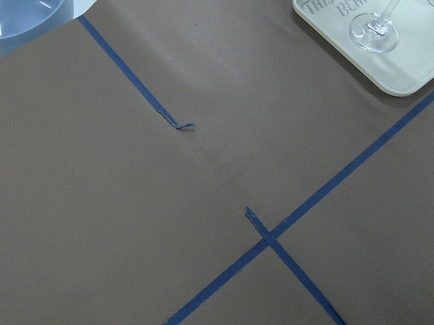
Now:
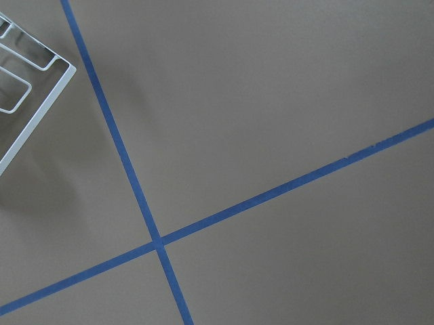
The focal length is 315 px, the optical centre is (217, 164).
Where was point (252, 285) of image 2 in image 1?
out of view
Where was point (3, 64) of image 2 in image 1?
out of view
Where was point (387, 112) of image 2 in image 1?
[177, 274]
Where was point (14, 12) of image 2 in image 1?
out of view
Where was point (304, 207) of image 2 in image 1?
out of view
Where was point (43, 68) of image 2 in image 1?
out of view
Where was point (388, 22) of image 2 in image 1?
[164, 175]
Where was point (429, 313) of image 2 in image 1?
out of view
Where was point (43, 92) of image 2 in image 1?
out of view
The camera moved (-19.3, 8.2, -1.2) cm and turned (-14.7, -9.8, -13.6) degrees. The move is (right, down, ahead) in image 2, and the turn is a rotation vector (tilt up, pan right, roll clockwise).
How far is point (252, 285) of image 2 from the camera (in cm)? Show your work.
In image 1: out of view, so can't triangulate
Depth by eye ≈ 35.2 cm
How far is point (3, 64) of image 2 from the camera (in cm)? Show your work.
In image 1: out of view, so can't triangulate
Depth by eye ≈ 41.2 cm
